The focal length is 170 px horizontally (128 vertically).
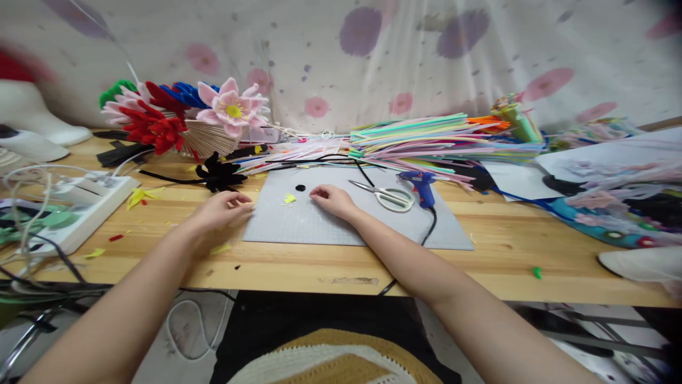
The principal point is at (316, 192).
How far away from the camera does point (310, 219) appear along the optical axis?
36.2 centimetres

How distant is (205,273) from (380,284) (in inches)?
11.57

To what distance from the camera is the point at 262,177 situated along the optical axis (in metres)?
0.46

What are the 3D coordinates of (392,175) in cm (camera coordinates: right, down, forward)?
(21.5, -6.3, 48.1)

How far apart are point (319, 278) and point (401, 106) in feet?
2.09

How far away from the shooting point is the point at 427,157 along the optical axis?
1.546 feet

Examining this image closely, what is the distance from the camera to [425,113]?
53.3cm

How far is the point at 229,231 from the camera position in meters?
0.34

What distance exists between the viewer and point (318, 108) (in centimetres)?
53.4

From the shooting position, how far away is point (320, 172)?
479mm

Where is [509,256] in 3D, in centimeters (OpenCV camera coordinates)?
(37.6, 16.8, 33.0)

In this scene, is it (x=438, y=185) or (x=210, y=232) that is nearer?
(x=210, y=232)

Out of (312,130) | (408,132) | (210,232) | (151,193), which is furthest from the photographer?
(312,130)

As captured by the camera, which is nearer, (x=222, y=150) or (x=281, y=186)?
(x=281, y=186)

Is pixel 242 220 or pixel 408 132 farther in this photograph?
pixel 408 132

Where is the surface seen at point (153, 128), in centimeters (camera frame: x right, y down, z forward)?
(-32.6, -16.7, 33.9)

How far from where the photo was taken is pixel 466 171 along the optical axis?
0.47m

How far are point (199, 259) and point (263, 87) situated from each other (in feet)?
1.88

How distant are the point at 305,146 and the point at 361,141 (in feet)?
0.57

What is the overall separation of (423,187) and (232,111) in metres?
0.45

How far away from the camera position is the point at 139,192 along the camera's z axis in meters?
0.39

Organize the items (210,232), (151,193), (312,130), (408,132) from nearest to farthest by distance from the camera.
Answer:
(210,232) → (151,193) → (408,132) → (312,130)

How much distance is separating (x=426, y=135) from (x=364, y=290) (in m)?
0.49
